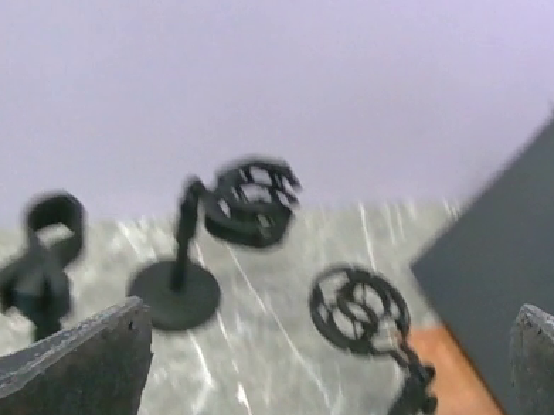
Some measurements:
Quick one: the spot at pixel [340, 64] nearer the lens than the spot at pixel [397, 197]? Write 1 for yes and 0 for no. 1
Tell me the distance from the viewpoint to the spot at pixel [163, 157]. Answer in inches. 31.4
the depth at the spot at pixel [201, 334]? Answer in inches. 28.7
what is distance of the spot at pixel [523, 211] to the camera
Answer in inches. 28.7
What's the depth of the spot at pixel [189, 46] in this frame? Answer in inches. 27.6
